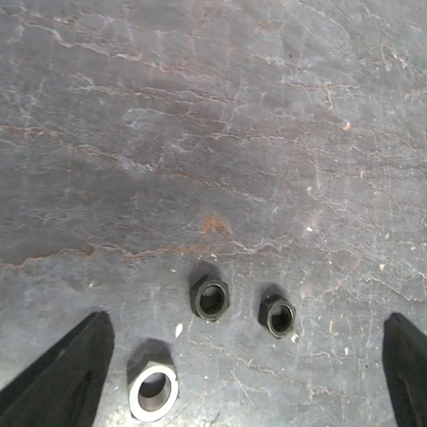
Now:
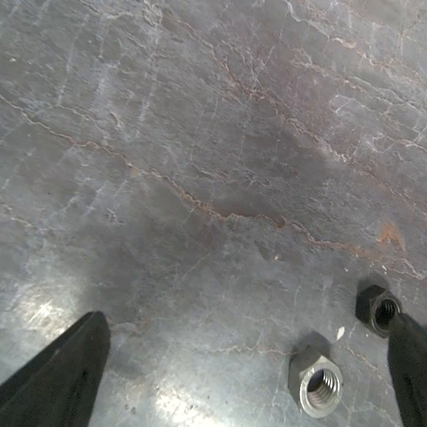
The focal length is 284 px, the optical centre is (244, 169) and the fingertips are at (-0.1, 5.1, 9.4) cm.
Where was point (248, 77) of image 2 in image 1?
[18, 116]
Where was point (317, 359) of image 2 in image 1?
[144, 366]
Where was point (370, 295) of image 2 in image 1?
[195, 287]
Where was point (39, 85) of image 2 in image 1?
out of view
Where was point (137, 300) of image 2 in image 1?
out of view
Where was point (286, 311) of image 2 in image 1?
[113, 331]
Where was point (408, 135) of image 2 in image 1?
[215, 128]
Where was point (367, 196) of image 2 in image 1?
[183, 196]
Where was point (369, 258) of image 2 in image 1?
[196, 252]
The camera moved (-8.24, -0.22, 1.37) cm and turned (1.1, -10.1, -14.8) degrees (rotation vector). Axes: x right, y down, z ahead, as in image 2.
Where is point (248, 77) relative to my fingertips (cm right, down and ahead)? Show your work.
Match in image 1: (18, 116)
Lens distortion: small
Without the rotation = (18, 116) rotated by (-1.1, 10.1, 14.8) degrees = (108, 83)
Shift in x = 108 - 248 = -140 px
Pixels from centre = 108 - 244 = -136 px
Depth = (focal length * move right - pixels from centre * move ahead) / shift = (284 * (-8.24) - (-136) * 1.37) / (-140) = (-2340.16 - (-186.32)) / (-140) = -2153.84 / (-140) = 15.4 cm
Right of the camera ≈ 0.2 cm
Down from the camera ≈ -4.7 cm
Offset = (right, down, depth) - fingertips = (0.2, -4.7, 15.4) - (-0.1, 5.1, 9.4) = (0.3, -9.8, 6.0) cm
Between the fingers? no
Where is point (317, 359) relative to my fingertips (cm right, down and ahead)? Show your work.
Match in image 1: (144, 366)
Lens distortion: small
Without the rotation = (144, 366) rotated by (-1.1, 10.1, 14.8) degrees = (152, 338)
Shift in x = 152 - 317 = -165 px
Pixels from centre = 152 - 244 = -92 px
Depth = (focal length * move right - pixels from centre * move ahead) / shift = (284 * (-8.24) - (-92) * 1.37) / (-165) = (-2340.16 - (-126.04)) / (-165) = -2214.12 / (-165) = 13.4 cm
Right of the camera ≈ 3.4 cm
Down from the camera ≈ 8.4 cm
Offset = (right, down, depth) - fingertips = (3.4, 8.4, 13.4) - (-0.1, 5.1, 9.4) = (3.5, 3.3, 4.0) cm
Between the fingers? no
